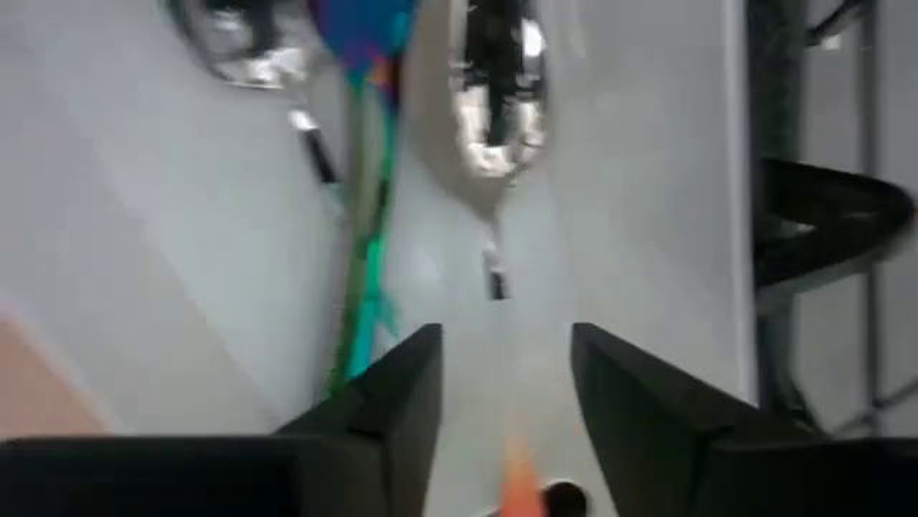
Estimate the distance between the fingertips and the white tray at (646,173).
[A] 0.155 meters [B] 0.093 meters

[B]

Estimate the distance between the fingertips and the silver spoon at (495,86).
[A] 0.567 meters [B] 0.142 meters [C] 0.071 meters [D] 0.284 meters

[C]

